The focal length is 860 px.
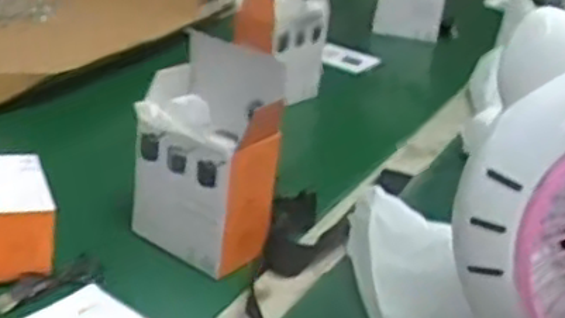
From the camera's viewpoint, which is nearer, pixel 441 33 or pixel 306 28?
pixel 306 28

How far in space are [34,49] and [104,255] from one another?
358mm

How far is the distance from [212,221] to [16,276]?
15.8cm

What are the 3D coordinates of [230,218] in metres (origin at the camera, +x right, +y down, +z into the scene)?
(-0.041, 0.047, 0.678)

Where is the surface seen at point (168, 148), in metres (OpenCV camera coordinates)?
(-0.092, -0.008, 0.686)

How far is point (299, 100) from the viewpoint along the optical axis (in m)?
1.13

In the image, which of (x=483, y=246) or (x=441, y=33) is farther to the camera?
(x=441, y=33)

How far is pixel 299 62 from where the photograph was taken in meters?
1.08

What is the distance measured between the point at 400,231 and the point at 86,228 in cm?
44.6

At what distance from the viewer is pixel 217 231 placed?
0.68 meters

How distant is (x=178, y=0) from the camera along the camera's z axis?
54.01 inches

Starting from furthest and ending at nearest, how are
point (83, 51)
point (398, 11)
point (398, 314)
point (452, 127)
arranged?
point (398, 11) → point (83, 51) → point (452, 127) → point (398, 314)

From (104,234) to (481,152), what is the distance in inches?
22.02

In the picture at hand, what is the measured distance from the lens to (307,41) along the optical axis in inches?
42.24

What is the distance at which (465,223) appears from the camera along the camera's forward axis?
55.8 cm

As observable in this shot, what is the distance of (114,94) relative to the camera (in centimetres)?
98.8

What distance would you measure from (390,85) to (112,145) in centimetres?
70.1

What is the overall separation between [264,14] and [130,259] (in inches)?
12.93

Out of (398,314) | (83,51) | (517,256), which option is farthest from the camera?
(83,51)

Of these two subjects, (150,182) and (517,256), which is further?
(150,182)

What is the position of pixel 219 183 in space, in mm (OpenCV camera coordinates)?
(-50, 19, 668)

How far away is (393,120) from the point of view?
1.60 meters

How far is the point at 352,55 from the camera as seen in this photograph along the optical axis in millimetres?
1323
